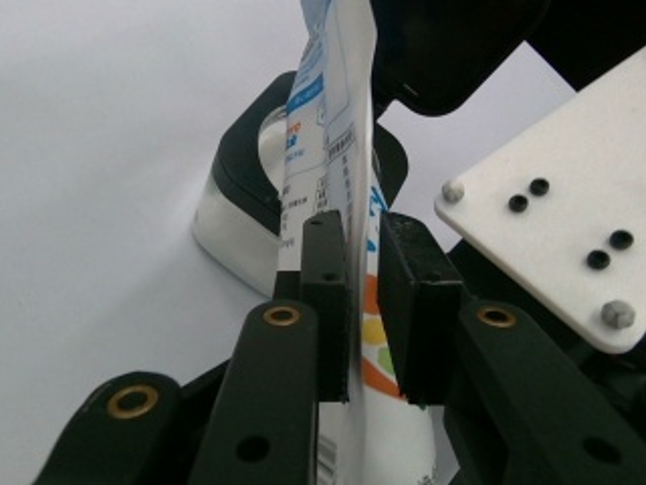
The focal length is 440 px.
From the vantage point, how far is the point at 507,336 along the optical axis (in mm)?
67

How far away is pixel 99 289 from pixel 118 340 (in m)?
0.026

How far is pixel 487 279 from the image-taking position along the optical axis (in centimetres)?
12.0

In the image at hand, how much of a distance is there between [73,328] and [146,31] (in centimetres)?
18.9

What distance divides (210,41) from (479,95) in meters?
0.233

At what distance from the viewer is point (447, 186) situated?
11.0 cm

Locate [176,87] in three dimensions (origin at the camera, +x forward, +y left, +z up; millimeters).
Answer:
(268, 90, 95)

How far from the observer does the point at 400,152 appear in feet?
0.676

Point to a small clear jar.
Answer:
[237, 217]

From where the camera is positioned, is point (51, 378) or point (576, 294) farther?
point (51, 378)

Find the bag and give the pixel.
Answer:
(334, 162)

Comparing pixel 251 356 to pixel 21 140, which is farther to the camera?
pixel 21 140

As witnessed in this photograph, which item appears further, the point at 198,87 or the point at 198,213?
the point at 198,87

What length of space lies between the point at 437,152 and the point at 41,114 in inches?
10.28

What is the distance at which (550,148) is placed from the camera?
0.111 m

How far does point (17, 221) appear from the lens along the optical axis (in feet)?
0.670

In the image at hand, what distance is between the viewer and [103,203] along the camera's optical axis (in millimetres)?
223

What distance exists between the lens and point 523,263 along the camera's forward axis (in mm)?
99

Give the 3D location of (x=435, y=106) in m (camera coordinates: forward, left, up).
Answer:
(0.203, -0.052, 0.063)
